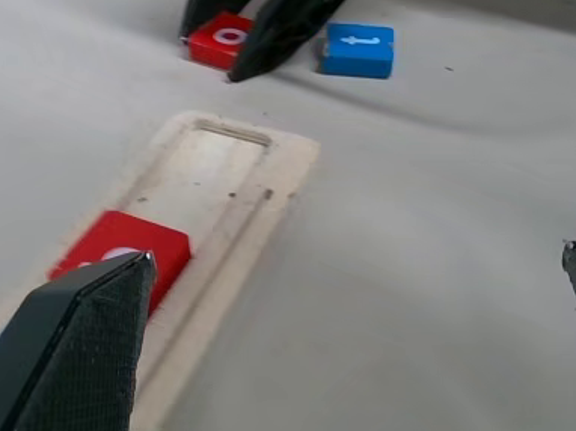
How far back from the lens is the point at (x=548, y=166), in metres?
Roughly 0.223 m
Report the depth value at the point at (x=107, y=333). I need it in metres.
Roughly 0.083 m
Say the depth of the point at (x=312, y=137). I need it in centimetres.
Roughly 23.4 cm
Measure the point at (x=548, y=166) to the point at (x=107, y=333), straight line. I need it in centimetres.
Roughly 19.1 cm
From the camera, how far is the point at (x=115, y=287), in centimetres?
Roughly 8.8 cm
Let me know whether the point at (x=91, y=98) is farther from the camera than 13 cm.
Yes
